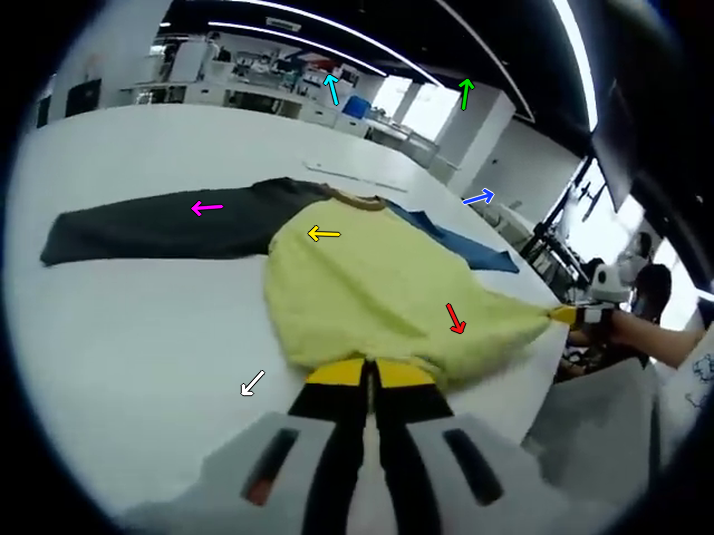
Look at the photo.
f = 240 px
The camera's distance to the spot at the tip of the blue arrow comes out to 464.8 centimeters.
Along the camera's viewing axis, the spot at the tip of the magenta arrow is 22.0 centimeters out.
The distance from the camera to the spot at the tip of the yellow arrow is 27.5 centimeters.
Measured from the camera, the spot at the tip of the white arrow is 12.2 centimeters away.
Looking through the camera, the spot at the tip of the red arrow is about 24.4 centimeters away.
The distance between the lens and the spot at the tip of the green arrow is 373.9 centimeters.
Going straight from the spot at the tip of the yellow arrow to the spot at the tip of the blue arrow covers 543.7 centimeters.
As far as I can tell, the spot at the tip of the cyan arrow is 505.9 centimeters from the camera.
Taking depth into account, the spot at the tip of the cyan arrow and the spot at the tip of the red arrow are 725.0 centimeters apart.
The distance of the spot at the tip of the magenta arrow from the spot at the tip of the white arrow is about 21.8 centimeters.
